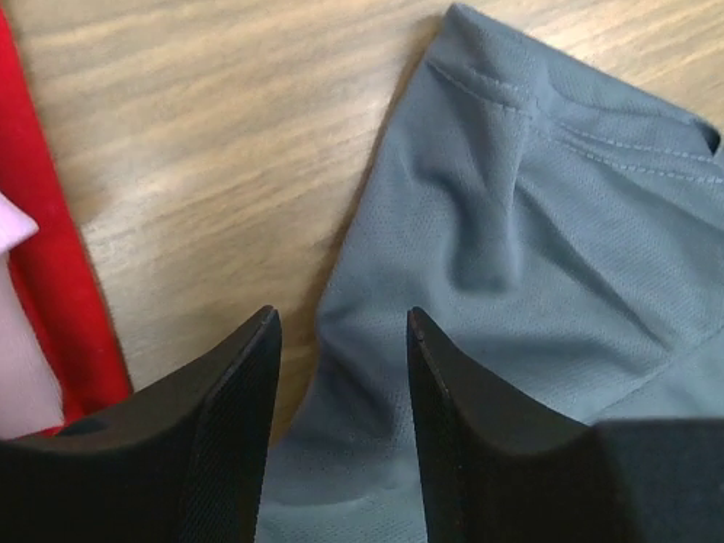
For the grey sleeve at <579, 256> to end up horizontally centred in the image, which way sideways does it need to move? left
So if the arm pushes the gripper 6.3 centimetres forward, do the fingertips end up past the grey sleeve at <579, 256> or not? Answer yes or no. Yes.
